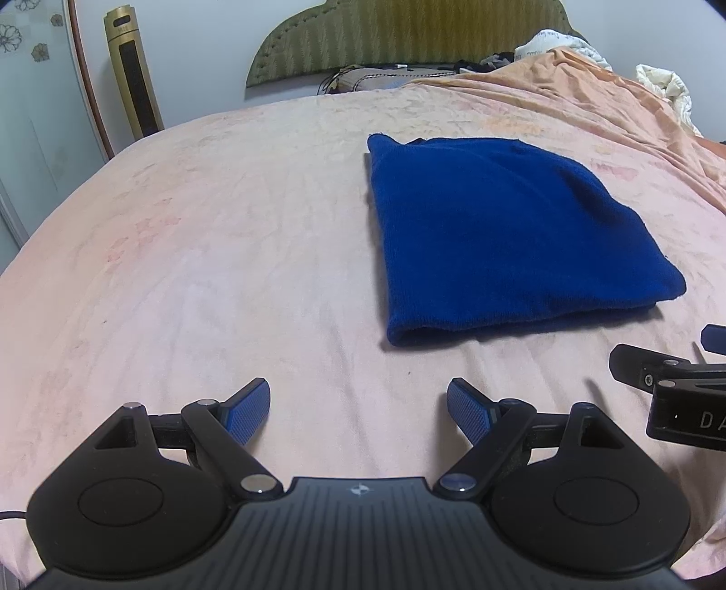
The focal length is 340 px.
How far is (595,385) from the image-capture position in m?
0.15

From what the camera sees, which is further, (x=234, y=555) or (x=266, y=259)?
(x=266, y=259)

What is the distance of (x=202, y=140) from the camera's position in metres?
0.52

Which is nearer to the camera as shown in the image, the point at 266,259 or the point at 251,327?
the point at 251,327

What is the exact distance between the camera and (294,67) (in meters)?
1.20

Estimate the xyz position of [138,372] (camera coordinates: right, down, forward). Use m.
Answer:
(-0.138, 0.044, 0.178)

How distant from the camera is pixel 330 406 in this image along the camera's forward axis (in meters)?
0.16

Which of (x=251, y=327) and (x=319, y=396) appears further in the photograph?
(x=251, y=327)

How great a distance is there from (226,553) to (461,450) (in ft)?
0.40

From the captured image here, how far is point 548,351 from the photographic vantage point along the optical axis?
0.561ft

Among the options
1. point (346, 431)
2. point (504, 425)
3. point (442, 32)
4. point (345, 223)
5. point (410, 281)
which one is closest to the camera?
point (504, 425)

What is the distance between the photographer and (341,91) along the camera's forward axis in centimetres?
116.3

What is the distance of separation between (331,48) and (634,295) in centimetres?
151.7

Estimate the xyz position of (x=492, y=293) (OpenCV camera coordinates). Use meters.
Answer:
(0.071, -0.005, 0.172)

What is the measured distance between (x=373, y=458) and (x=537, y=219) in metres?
0.19

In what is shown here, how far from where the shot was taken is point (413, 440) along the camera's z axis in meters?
0.14

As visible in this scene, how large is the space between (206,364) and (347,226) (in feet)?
0.49

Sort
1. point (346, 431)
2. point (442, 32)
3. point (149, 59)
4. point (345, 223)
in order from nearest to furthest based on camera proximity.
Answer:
point (346, 431)
point (345, 223)
point (149, 59)
point (442, 32)

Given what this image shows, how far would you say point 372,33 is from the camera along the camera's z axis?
115.7 cm

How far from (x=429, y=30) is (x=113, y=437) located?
1755 millimetres

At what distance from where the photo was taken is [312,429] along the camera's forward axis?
0.15 metres

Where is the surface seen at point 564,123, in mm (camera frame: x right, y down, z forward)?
(366, -319, 464)

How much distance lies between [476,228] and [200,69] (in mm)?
1508
